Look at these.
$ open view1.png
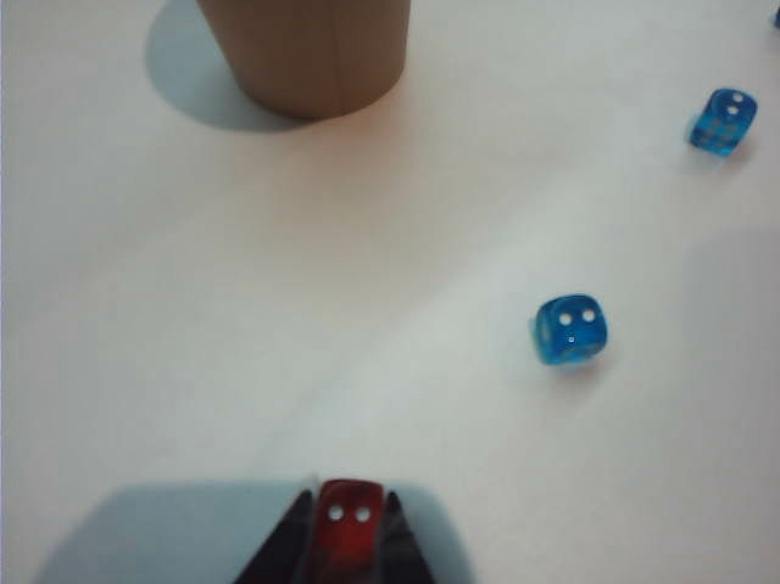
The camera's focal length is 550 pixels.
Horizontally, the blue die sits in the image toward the right.
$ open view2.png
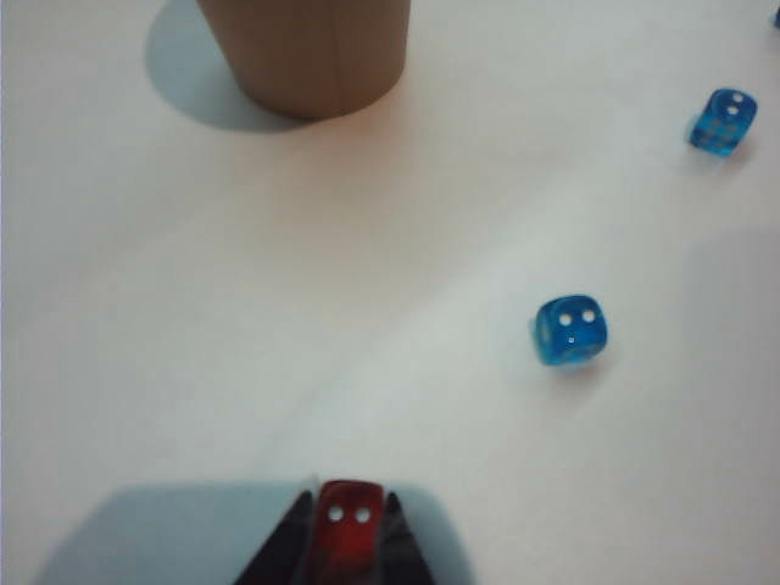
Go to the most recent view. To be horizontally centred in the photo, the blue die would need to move left.
